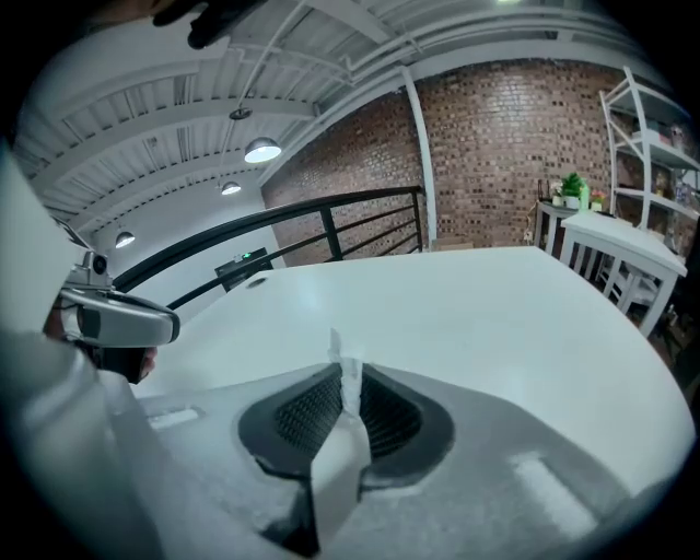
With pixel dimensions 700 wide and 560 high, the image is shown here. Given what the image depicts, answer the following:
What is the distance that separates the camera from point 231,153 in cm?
237.9

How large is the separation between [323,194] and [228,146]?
2.04 metres

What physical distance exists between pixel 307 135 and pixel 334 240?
285.1 centimetres

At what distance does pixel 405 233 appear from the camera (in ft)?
7.14

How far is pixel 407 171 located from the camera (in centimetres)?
184.9

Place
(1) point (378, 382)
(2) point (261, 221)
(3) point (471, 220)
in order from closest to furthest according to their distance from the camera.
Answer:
(1) point (378, 382) → (2) point (261, 221) → (3) point (471, 220)

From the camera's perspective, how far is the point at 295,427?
63mm

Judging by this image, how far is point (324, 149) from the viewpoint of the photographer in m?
2.43

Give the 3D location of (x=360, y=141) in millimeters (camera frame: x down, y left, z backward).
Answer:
(-2026, -136, -2017)

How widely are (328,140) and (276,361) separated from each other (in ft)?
10.66

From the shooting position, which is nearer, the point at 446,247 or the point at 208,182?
the point at 446,247

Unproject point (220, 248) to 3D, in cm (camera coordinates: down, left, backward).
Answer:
(-77.5, 328.7, -350.4)

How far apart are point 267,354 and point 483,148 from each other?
7.674 feet

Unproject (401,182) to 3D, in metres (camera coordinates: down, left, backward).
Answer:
(-1.292, -0.672, -1.960)

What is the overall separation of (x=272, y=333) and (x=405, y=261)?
0.878 feet

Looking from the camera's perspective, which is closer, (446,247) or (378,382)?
(378,382)

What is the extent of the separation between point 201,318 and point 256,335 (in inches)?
9.01

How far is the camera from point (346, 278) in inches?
12.52

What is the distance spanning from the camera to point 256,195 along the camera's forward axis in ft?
13.00

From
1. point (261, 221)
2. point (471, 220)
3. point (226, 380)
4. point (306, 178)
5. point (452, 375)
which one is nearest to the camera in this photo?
point (452, 375)

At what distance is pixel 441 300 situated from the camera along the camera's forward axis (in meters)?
0.20

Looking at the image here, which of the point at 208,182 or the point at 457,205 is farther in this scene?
the point at 208,182

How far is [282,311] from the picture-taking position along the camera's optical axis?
265 mm
